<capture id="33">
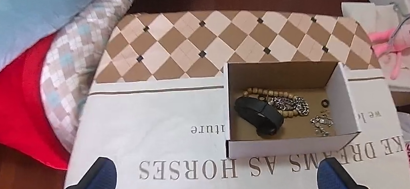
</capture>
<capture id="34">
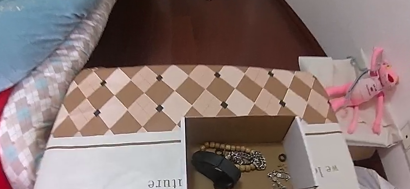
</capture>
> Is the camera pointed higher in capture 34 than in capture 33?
Yes
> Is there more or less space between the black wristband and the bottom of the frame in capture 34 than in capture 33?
Less
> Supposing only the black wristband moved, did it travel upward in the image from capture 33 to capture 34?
No
